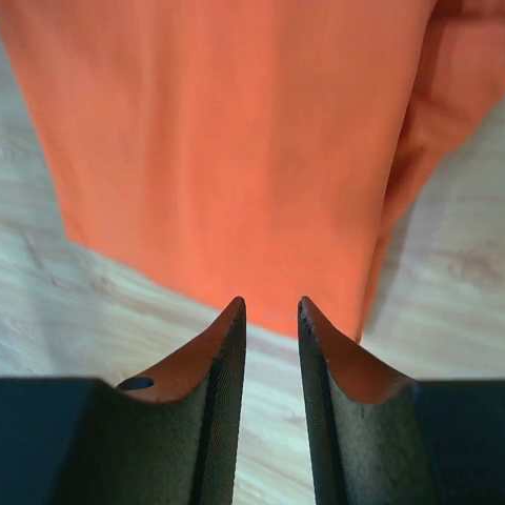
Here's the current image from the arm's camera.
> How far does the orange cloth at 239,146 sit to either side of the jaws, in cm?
left: 1.5
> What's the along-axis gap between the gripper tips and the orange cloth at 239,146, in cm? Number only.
7.3
